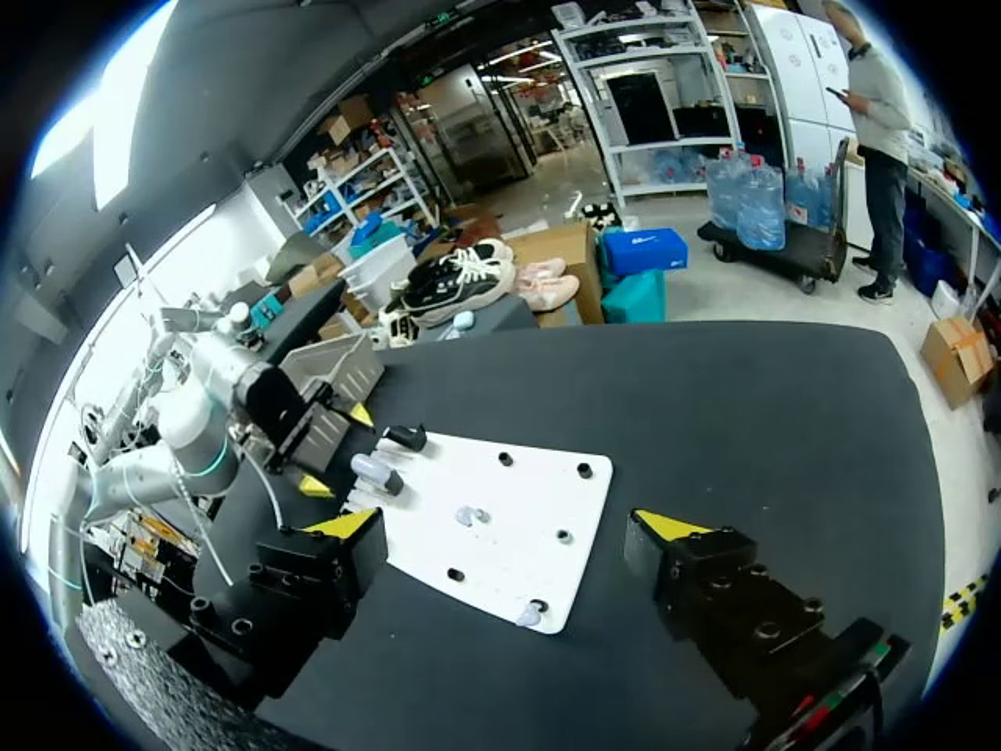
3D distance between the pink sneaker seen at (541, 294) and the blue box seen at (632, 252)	547 mm.
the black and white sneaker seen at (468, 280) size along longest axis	283 mm.
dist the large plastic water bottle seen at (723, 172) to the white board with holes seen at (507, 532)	1917 mm.
